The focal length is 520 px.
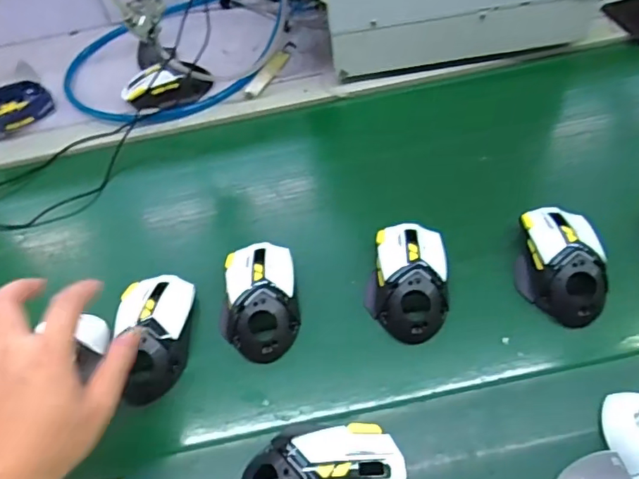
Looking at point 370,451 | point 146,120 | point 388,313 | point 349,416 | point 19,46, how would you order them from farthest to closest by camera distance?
1. point 19,46
2. point 146,120
3. point 388,313
4. point 349,416
5. point 370,451

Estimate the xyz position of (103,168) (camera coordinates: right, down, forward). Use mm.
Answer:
(-261, -87, 633)

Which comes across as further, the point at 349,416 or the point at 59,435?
the point at 349,416

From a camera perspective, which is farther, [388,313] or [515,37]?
[515,37]

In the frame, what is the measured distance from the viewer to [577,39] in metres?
0.686

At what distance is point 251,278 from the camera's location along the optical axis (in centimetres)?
48.2

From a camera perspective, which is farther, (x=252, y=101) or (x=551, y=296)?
(x=252, y=101)

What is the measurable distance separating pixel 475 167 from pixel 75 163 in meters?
0.481

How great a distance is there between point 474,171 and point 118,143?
16.92 inches

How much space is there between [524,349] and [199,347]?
293 millimetres

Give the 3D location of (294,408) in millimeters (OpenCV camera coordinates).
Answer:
(-21, 143, 442)

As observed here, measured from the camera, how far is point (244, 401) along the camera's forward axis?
17.76 inches

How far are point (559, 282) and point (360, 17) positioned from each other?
37.8cm

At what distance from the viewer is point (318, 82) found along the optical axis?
692 millimetres

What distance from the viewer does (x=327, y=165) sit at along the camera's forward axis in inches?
25.08

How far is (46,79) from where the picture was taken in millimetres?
748

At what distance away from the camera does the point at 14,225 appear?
0.596 metres

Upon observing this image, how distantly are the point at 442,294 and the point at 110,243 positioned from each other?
0.357 metres

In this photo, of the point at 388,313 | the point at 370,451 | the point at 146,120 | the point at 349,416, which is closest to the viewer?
the point at 370,451

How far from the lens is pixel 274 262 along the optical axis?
501mm

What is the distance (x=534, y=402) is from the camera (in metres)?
0.419

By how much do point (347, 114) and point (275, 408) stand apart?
0.391 m

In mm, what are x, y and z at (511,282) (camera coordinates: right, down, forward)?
(181, 40, 490)
